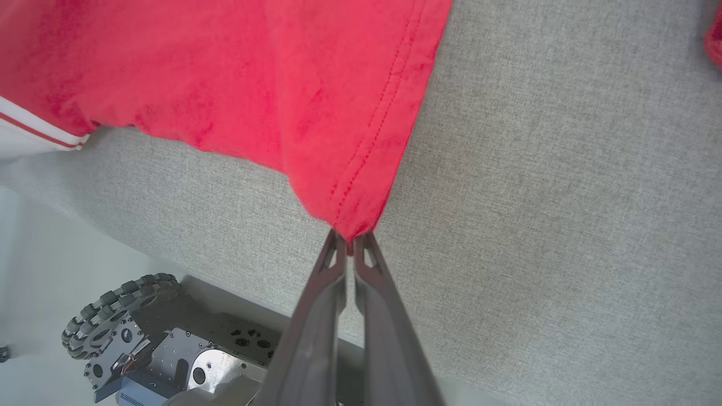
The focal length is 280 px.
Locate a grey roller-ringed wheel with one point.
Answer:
[113, 316]

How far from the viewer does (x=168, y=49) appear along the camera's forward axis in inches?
6.84

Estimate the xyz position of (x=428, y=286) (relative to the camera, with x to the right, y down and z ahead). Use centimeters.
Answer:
(3.9, 4.8, 15.5)

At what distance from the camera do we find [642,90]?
4.96 inches

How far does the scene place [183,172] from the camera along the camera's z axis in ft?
0.62

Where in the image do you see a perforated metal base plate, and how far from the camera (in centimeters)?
[189, 358], 37.4 centimeters

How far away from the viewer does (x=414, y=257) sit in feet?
0.51

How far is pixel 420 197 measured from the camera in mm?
151

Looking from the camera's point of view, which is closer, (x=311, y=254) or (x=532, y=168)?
(x=532, y=168)

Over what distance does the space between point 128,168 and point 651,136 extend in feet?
1.05

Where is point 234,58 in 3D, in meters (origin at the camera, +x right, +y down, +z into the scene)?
(-0.077, -0.087, 0.168)

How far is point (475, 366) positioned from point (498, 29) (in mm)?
181

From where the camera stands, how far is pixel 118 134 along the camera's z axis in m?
0.20

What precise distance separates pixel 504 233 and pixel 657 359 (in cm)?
10.3

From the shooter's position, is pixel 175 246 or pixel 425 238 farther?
pixel 175 246

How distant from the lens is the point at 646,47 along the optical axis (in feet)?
0.41

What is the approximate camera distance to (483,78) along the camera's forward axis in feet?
0.46

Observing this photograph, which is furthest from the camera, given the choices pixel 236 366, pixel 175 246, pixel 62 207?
pixel 236 366

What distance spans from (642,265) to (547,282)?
0.148ft
